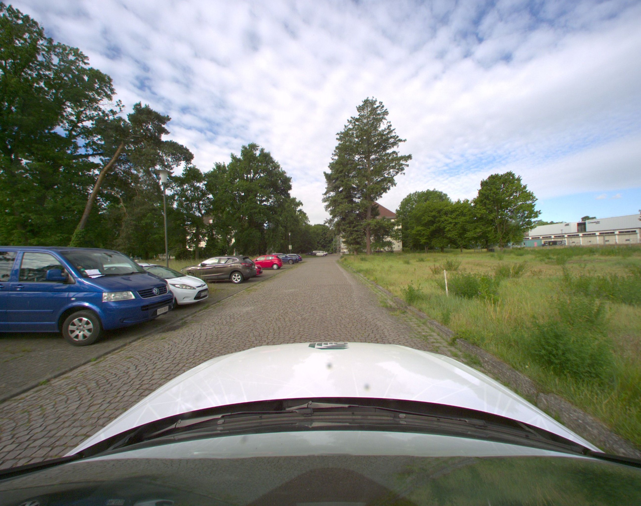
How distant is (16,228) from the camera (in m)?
26.9

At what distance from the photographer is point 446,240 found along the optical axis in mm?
47453

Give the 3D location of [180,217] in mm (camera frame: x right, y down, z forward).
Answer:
(-22131, -5169, 36642)

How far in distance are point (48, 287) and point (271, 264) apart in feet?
63.4

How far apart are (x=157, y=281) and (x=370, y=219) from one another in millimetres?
42079

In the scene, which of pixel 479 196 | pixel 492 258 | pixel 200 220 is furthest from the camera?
pixel 200 220

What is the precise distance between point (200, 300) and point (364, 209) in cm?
4288

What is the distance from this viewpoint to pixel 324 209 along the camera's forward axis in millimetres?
50512

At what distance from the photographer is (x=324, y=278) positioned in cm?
1419

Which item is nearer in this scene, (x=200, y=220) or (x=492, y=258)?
(x=492, y=258)

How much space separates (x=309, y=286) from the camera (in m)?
10.9

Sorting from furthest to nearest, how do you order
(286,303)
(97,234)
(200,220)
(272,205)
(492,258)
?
1. (272,205)
2. (200,220)
3. (97,234)
4. (492,258)
5. (286,303)

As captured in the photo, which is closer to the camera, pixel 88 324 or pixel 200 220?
pixel 88 324

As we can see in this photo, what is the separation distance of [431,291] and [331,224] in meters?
45.2

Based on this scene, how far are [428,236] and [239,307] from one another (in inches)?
1837

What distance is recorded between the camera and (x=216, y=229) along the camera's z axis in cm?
4123

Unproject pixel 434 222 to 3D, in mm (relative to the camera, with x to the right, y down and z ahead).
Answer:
(23594, -6180, 51530)

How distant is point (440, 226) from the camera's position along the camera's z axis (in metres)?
47.1

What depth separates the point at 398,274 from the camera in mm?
13096

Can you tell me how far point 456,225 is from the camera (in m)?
44.0

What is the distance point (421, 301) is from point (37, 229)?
126ft

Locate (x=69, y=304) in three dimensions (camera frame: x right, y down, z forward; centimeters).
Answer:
(-491, 100, 461)

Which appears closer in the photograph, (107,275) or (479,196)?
(107,275)
